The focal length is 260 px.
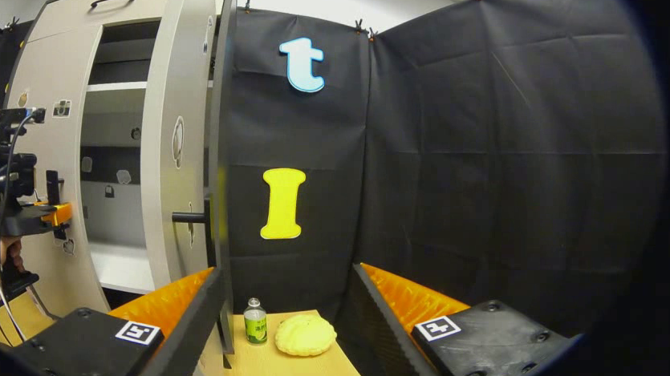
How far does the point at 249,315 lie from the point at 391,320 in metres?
0.665

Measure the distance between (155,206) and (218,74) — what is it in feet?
0.935

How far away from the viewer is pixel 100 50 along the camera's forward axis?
34.6 centimetres

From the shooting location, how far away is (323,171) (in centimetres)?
103.7

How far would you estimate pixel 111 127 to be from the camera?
51.6cm

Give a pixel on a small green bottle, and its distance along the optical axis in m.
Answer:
[253, 322], 0.612 m

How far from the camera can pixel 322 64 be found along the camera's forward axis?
3.237 ft

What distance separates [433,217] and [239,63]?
958mm

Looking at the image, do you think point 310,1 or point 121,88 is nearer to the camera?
point 121,88

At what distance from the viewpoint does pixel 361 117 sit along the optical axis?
43.08 inches

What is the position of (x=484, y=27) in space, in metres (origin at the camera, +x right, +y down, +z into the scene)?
(0.554, -0.571, 0.614)

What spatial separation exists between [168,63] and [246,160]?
0.772 meters

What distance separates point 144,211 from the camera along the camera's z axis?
0.488 ft

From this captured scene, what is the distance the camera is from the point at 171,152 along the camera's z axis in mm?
177

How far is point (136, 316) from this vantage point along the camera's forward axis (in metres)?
0.073

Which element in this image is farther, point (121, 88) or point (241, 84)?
point (241, 84)

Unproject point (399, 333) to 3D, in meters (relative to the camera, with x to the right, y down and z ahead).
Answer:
(0.027, 0.063, 0.082)

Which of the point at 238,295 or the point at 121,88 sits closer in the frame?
the point at 121,88
